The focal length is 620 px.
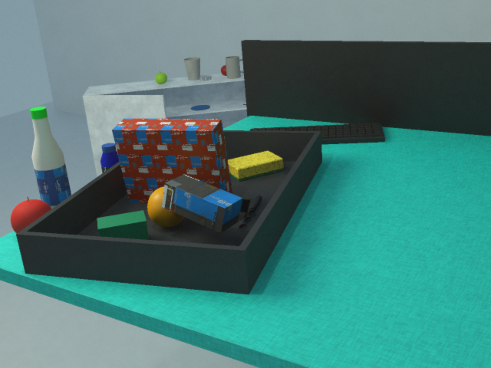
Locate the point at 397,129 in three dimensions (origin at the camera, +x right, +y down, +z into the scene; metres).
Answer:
(0.406, -0.147, 1.652)

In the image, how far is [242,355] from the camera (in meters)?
0.82

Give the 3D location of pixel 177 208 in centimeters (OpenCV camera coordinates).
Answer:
(-11.9, 4.4, 108.3)

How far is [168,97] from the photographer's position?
3.35m

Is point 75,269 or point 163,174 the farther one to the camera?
point 163,174

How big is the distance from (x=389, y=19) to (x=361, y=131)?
7.403 feet

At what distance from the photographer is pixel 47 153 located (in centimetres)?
119.1

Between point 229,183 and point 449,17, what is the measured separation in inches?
102.16

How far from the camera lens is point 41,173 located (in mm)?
1202

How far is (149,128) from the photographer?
120.8cm

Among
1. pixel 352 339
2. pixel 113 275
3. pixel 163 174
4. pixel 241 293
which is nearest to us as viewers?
pixel 352 339

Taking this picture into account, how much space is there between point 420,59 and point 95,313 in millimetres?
1724

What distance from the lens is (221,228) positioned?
1.05m

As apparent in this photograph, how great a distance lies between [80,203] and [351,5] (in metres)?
2.96

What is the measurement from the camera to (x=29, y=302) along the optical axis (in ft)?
8.96

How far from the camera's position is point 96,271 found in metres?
1.00

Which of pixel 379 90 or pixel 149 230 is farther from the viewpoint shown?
pixel 379 90
